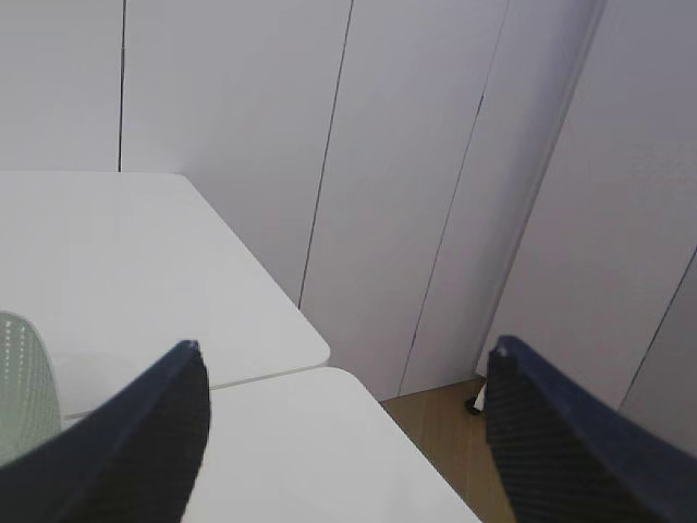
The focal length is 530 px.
Input: What is the forward (approach-axis) distance from the jaw tips to the basket at pixel (21, 380)?
Output: approx. 20.3 centimetres
Input: Where does the basket at pixel (21, 380) sit laterally compared with the fingertips?
Output: 22.0 centimetres left
Input: how about the basket at pixel (21, 380), up or down from the gripper's centerline in the gripper cam?
Output: down
